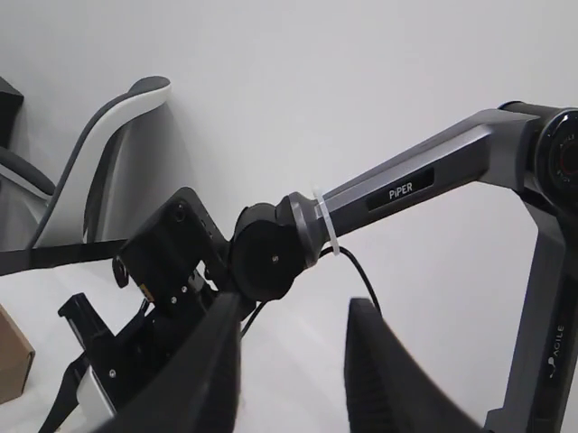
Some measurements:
> Which one is closer up, point (405,13) or point (157,145)?
point (405,13)
> Which one is closer up, point (212,139) or point (433,280)?
point (433,280)
> Which one is closer up, point (141,150) or point (172,269)?
point (172,269)
> depth from camera for point (196,166)
Answer in millimeters. Number only.
811
> Based on this photo, what's the distance between point (433,280) and point (212,139) (millimeters)? Number only.
434
